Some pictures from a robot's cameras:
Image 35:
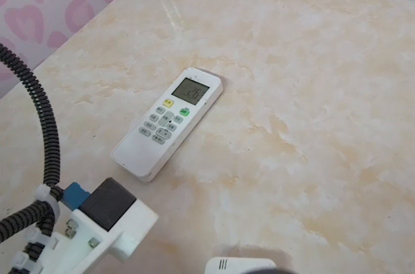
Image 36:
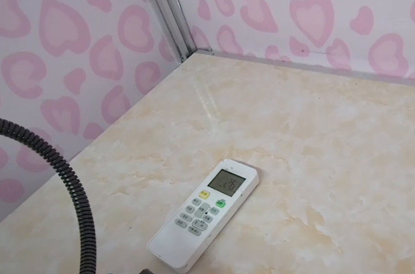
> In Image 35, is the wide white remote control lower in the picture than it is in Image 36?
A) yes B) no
B
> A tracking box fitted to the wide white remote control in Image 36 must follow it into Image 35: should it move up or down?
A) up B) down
A
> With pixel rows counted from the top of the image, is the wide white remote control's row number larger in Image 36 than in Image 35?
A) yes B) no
A
